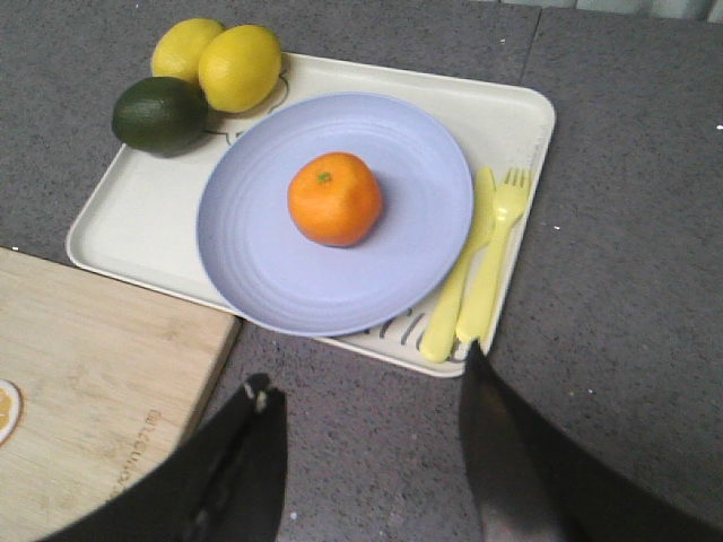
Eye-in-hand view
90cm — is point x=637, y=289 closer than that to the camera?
yes

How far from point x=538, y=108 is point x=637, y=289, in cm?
Looks like 17.3cm.

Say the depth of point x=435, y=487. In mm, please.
Looks like 370mm.

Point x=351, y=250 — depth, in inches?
That's 17.7in.

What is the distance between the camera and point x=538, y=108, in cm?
That's 47.6cm.

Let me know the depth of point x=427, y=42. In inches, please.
About 21.3in from the camera.

